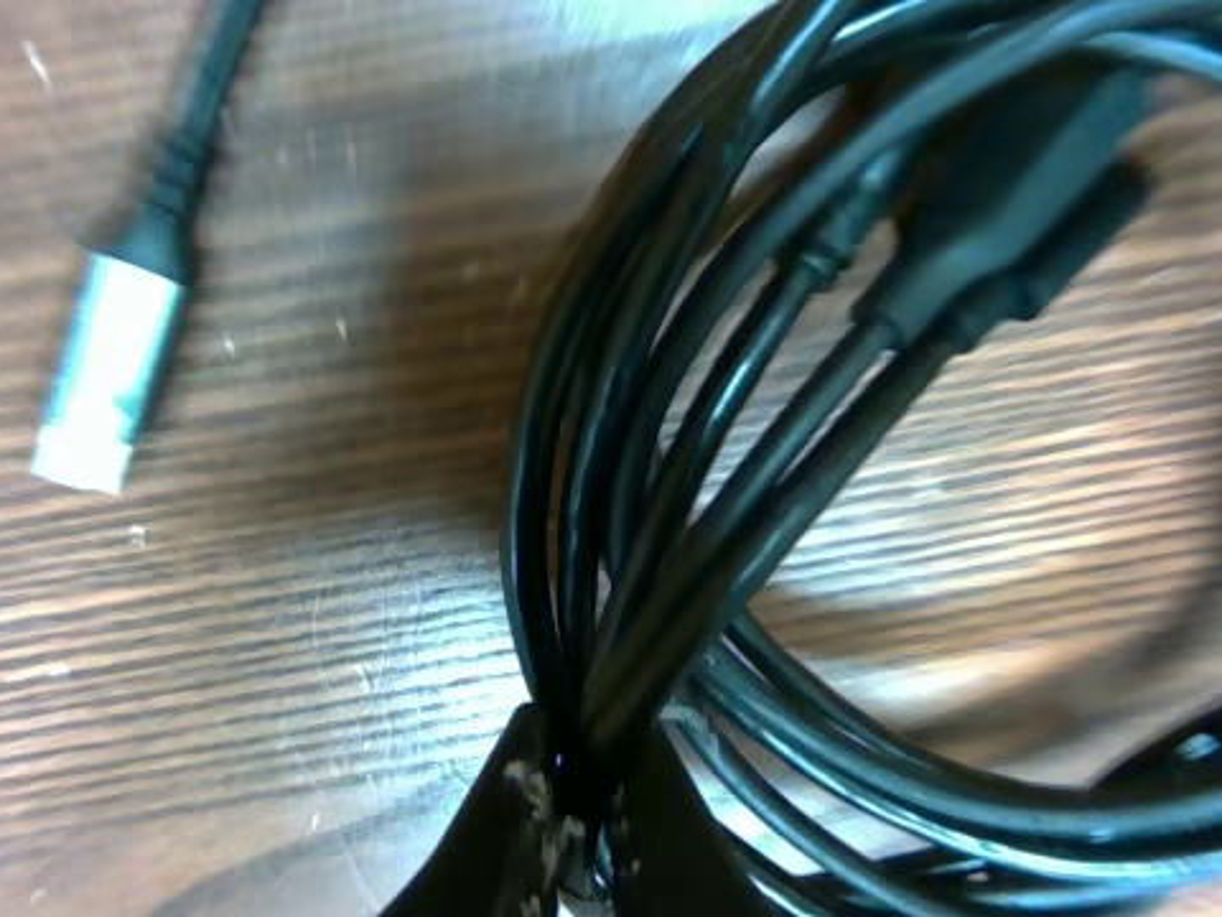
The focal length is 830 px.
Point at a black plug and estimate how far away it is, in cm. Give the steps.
Pixel: (138, 266)
Endpoints: (107, 227), (195, 252)
Size in pixels = sqrt((195 - 107)^2 + (252 - 227)^2) = 91 px
True size: about 1.0 cm
Depth = focal length * true size / size in pixels = 830 * 1.0 / 91 = 9.1 cm
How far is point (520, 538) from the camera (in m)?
0.098
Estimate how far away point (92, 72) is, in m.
0.091
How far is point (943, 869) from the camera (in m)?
0.124
